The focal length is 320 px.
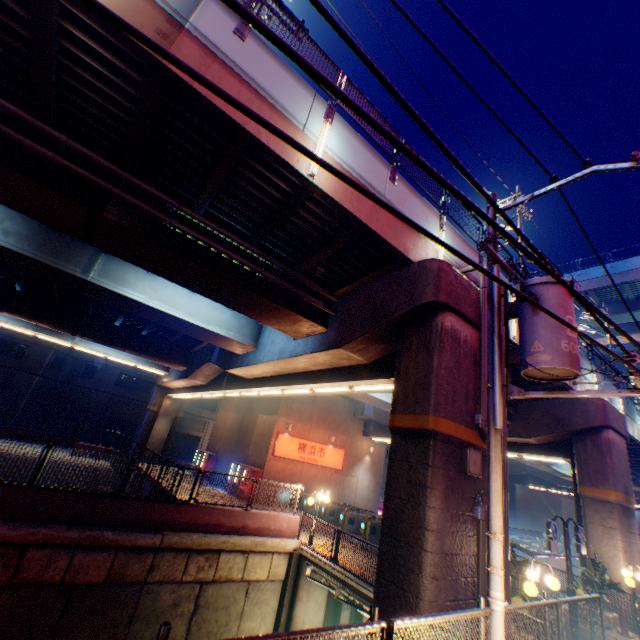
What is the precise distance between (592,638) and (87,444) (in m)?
30.2

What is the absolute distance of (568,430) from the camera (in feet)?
53.3

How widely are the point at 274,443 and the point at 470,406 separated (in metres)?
18.0

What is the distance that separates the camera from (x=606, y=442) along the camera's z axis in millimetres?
15414

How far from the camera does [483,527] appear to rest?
23.2ft

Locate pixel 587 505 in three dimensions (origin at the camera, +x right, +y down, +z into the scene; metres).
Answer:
(12.60, 8.74, 15.08)

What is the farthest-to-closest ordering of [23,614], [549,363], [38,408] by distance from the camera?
[38,408]
[23,614]
[549,363]

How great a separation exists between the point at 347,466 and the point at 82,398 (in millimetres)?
31869

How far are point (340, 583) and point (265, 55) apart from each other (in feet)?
54.3

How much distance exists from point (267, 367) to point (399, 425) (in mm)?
8201

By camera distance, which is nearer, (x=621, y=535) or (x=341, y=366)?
(x=341, y=366)

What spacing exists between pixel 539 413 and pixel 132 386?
4240 cm

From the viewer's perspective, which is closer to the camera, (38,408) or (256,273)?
(256,273)

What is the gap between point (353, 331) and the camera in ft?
33.0

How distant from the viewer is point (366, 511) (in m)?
19.8

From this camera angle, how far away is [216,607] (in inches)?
467

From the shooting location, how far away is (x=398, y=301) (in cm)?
902

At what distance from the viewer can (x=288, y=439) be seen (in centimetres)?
2388

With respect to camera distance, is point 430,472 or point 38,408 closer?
point 430,472

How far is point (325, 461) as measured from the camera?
83.7ft

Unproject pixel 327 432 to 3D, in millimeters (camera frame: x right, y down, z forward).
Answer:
(619, 9283, 26406)

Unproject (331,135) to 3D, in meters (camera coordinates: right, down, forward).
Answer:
(0.29, -4.64, 8.05)

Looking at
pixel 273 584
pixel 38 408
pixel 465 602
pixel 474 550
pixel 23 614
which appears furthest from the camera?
pixel 38 408
